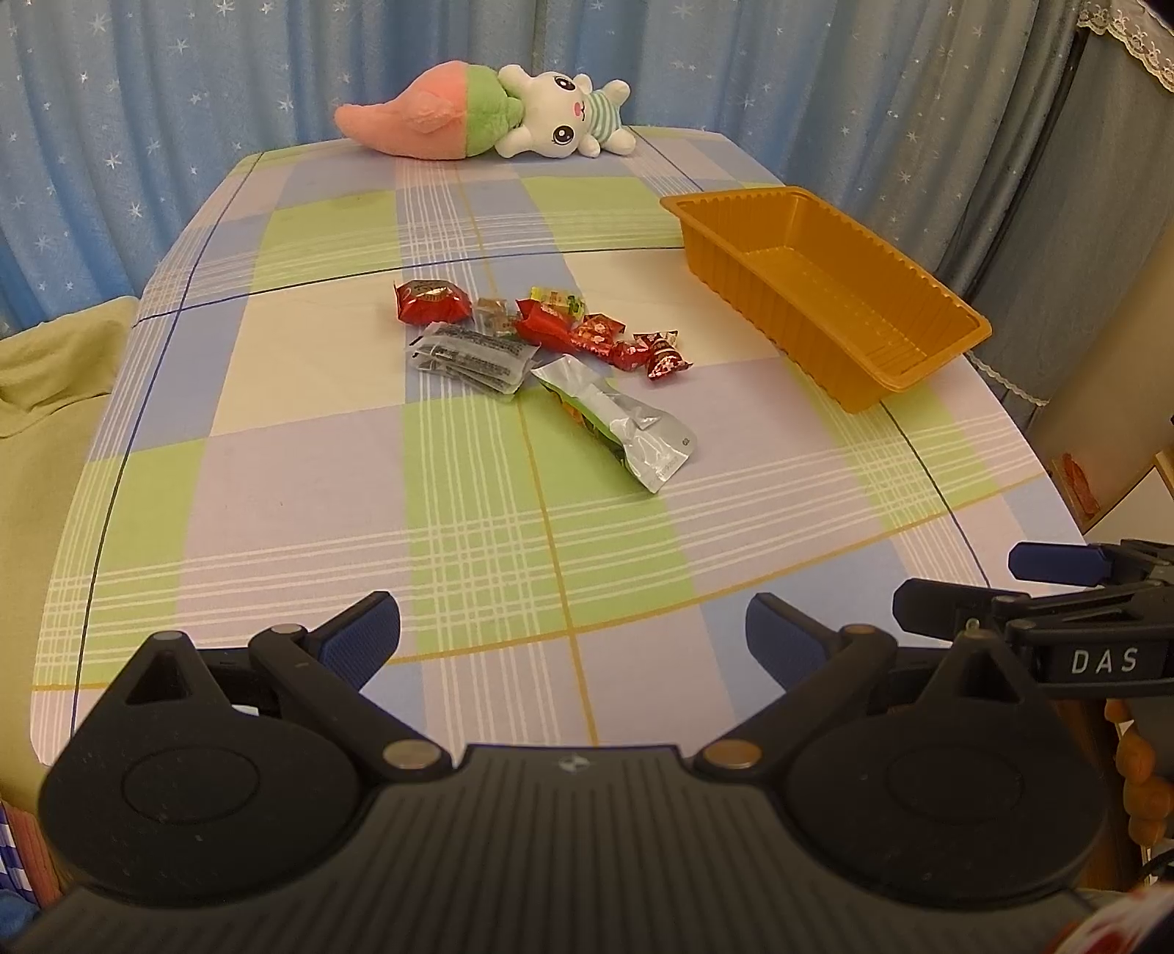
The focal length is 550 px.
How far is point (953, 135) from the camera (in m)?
0.902
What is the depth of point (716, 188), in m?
0.624
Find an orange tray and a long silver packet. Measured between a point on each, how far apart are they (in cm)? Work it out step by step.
Orange tray: at (850, 306), depth ≈ 48.4 cm
Long silver packet: at (650, 442), depth ≈ 32.7 cm
Difference in the image plane ≈ 27.3 cm
Depth difference = 48.4 - 32.7 = 15.7 cm
Total distance = sqrt(difference in the image plane^2 + depth difference^2) = sqrt(27.3^2 + 15.7^2) = 31.5 cm
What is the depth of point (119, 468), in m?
0.296
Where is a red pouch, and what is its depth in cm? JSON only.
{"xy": [425, 299], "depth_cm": 38.3}
